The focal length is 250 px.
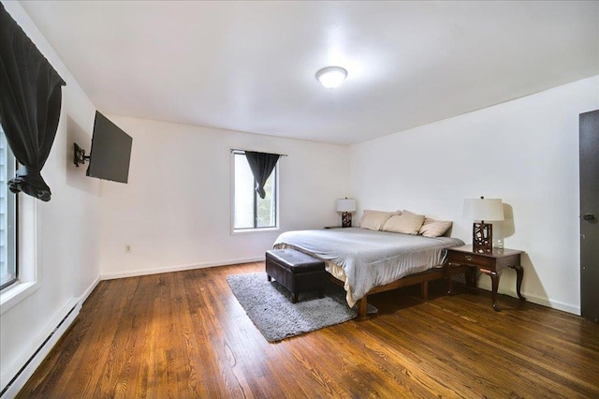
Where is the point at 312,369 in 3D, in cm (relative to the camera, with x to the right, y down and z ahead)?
(9, 118, 174)

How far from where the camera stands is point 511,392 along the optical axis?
4.98 ft

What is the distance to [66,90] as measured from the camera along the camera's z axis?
2312mm

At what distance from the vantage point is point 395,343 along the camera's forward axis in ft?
6.76

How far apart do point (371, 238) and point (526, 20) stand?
2525 mm

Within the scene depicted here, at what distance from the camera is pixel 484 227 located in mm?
2965

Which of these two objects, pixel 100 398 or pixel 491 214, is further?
pixel 491 214

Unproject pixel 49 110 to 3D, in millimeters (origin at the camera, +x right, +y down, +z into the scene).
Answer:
(-1747, -624, 1745)

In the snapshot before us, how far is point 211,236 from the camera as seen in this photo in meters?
4.32

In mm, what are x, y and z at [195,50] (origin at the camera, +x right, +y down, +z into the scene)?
(-847, -1211, 2029)

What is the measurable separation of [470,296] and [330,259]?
183 cm

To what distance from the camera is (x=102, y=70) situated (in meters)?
2.37

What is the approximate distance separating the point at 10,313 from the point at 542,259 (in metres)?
4.62

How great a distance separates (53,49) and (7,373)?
7.57 feet

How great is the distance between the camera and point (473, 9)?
161 cm

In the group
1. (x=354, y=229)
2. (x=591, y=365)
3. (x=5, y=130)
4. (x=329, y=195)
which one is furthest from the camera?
(x=329, y=195)

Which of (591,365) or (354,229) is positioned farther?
(354,229)

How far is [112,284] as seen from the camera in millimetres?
3432

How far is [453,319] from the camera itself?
8.04 ft

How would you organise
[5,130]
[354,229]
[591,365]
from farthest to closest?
[354,229]
[591,365]
[5,130]

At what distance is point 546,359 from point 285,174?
162 inches

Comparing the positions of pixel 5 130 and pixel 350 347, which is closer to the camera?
pixel 5 130

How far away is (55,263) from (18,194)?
72 centimetres
